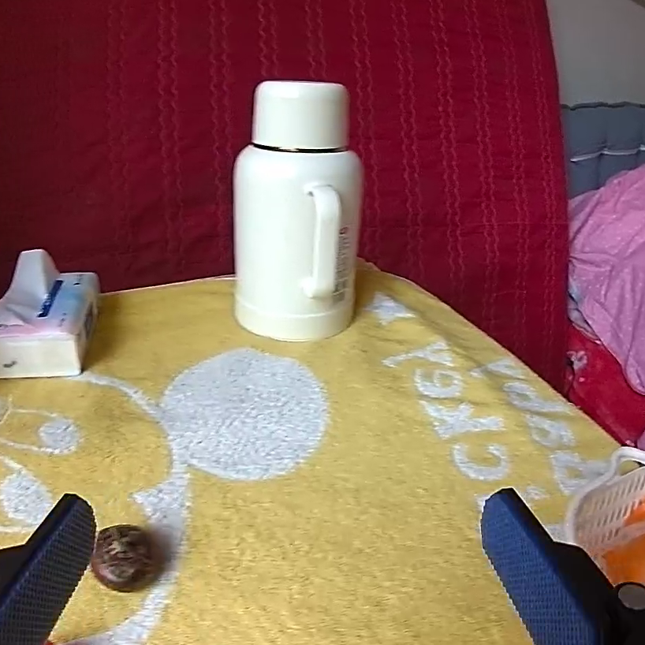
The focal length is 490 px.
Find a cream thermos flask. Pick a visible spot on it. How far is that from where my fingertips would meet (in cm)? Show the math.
Where the fingertips would meet: at (286, 484), depth ≈ 13.1 cm
Cream thermos flask: at (297, 217), depth ≈ 41.3 cm
Ahead = object depth − fingertip depth = 41.3 − 13.1 = 28.2 cm
Right of the fingertips ≈ 0.9 cm
Down from the fingertips ≈ -15.8 cm
Straight-line distance = √(ahead² + right² + down²) = √(28.2² + 0.9² + (-15.8)²) = 32.3 cm
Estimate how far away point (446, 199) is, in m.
1.01
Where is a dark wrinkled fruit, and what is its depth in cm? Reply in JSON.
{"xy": [125, 557], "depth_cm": 24.2}
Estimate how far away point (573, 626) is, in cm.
6.5
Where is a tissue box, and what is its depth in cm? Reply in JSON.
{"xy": [41, 327], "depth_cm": 39.5}
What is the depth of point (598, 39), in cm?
123.1
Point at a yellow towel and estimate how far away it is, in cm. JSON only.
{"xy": [333, 469], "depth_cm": 33.2}
